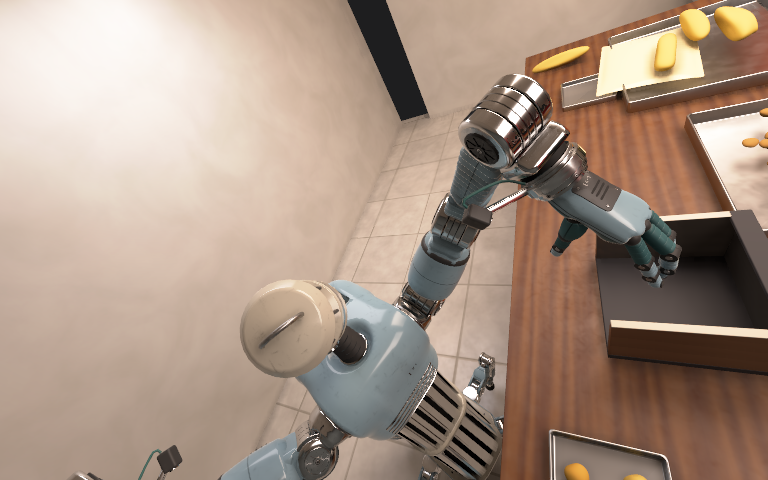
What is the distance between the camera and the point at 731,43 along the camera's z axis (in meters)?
1.334

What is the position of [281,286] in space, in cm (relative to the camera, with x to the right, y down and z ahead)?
(-15.0, 6.8, 44.6)

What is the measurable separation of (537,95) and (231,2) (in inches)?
100.03

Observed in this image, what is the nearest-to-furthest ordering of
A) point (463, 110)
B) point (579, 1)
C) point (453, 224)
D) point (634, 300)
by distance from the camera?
point (453, 224) → point (634, 300) → point (579, 1) → point (463, 110)

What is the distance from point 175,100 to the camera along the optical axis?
1.694 meters

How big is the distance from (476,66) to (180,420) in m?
3.825

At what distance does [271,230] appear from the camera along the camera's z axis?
219.3 cm

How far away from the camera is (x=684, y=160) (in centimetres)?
108.3

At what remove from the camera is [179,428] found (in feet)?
5.309

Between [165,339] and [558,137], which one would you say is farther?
[165,339]

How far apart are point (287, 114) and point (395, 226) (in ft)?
4.218

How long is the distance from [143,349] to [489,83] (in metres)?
3.712

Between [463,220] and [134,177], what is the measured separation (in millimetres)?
1802

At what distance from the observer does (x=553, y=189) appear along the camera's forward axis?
297 millimetres

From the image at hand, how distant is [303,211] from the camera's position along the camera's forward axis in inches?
97.29

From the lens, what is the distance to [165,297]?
1.597 meters

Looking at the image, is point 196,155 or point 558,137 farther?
point 196,155

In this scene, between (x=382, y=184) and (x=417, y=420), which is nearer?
(x=417, y=420)

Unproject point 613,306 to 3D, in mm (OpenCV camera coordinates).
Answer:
(651, 189, 866)

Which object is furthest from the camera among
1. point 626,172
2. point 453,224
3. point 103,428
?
point 103,428

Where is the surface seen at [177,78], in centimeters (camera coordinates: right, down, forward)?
(-115.6, -90.4, 171.0)

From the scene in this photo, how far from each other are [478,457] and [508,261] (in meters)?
1.219

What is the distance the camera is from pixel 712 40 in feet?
4.584
